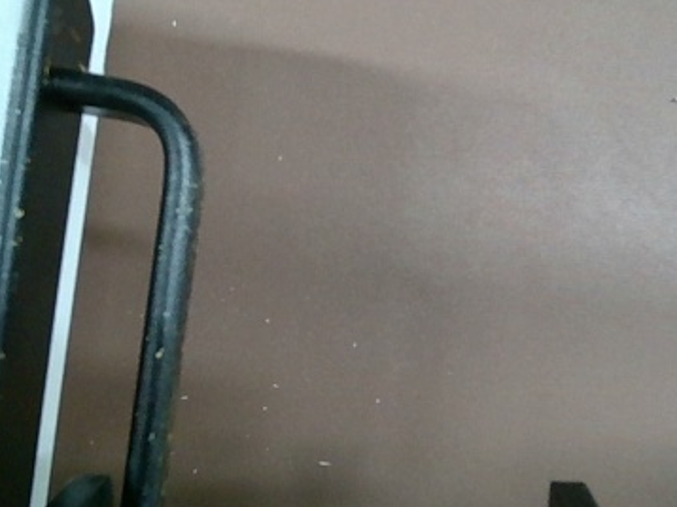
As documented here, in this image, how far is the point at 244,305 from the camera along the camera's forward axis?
0.986 ft

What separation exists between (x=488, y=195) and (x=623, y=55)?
85 mm

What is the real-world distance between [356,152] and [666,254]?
0.452 ft

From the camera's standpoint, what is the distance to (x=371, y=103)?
30.5cm

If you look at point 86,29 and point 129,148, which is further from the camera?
point 129,148

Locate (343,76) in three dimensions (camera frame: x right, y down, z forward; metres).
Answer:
(0.002, -0.074, 0.305)

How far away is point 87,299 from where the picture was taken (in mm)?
301

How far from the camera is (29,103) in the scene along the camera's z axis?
0.145 metres

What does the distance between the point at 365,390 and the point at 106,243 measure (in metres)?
0.121

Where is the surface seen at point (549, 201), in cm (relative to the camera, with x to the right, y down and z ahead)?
(8.9, -2.2, 30.3)

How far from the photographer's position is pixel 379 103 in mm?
305

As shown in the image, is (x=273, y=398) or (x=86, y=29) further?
(x=273, y=398)

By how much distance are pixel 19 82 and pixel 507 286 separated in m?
0.209

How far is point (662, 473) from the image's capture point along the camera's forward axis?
297 millimetres

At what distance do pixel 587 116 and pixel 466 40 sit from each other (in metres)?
0.061

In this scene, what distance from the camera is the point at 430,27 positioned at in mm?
306

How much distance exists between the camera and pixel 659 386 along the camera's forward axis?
299 millimetres

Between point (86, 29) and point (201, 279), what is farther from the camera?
point (201, 279)

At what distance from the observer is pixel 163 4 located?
30.6 centimetres

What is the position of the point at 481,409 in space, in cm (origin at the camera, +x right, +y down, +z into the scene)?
(5.9, 6.4, 29.8)

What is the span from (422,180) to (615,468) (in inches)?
5.65
